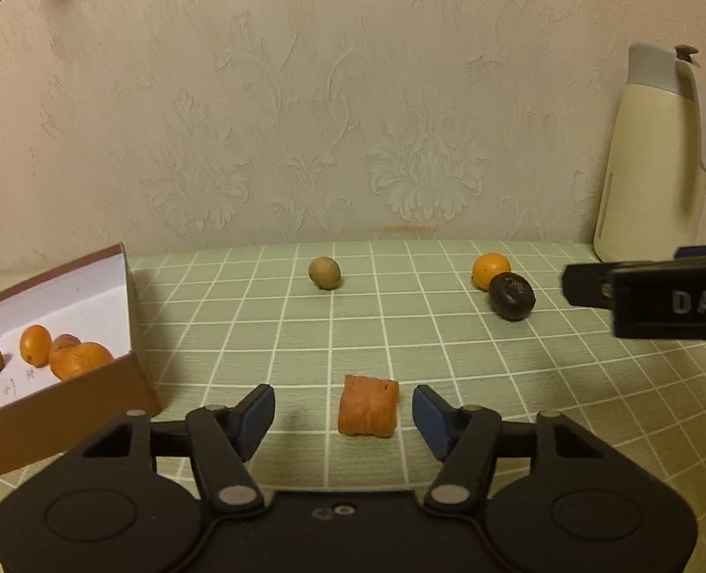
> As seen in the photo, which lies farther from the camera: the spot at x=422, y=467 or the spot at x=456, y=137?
the spot at x=456, y=137
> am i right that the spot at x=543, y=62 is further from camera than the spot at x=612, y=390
yes
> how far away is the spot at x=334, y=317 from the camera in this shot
26.9 cm
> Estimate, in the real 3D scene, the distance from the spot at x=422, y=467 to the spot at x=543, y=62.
42.0 cm
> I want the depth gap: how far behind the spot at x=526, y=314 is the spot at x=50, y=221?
12.1 cm
